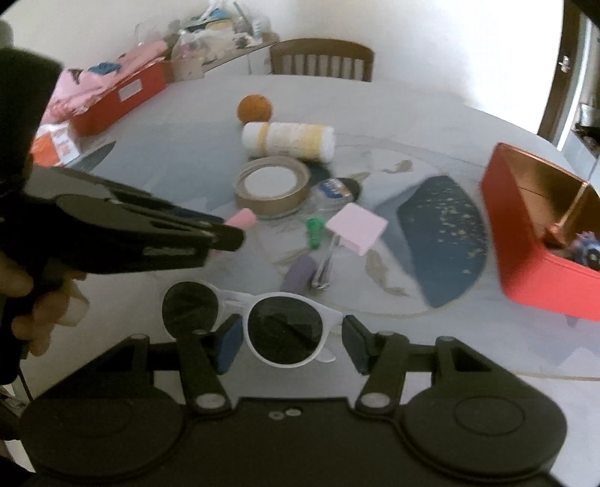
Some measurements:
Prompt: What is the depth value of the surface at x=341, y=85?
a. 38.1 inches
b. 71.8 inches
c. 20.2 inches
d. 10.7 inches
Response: c

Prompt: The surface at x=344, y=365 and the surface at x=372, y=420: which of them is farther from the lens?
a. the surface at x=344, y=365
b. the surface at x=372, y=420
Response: a

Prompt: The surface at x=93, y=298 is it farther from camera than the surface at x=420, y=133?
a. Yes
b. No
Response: b

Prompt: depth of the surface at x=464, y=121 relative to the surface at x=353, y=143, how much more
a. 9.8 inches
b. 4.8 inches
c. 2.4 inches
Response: c

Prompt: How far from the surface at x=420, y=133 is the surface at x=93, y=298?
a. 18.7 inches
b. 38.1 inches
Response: a

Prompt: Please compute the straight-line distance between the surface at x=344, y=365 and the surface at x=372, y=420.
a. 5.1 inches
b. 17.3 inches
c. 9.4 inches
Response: a

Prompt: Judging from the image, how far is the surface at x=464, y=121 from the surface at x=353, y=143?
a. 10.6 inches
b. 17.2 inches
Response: a

